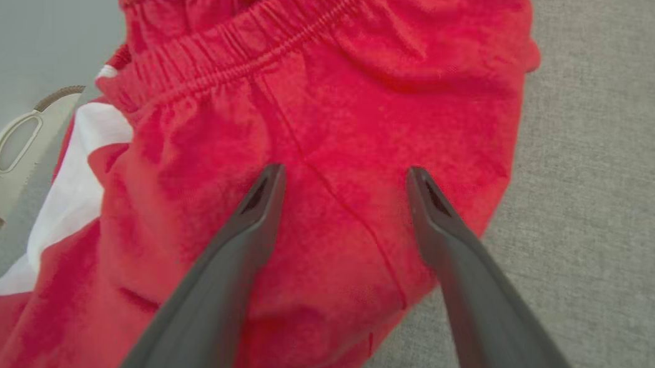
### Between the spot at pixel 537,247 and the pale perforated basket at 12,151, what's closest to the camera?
spot at pixel 537,247

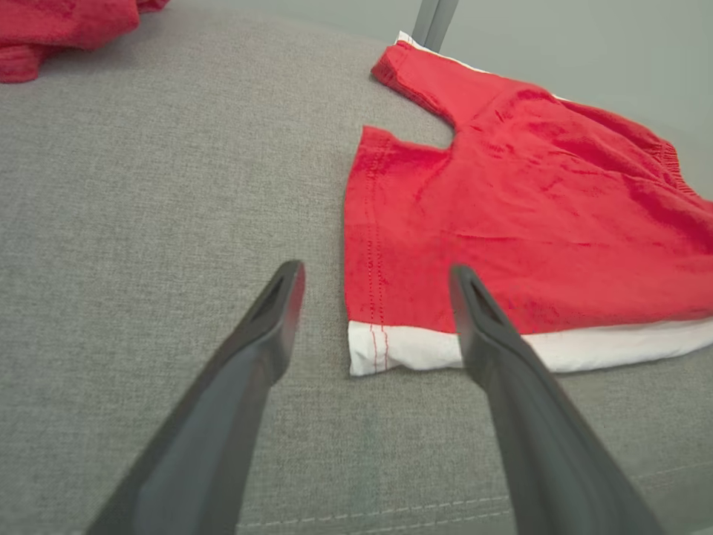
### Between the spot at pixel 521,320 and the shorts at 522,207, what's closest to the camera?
spot at pixel 521,320

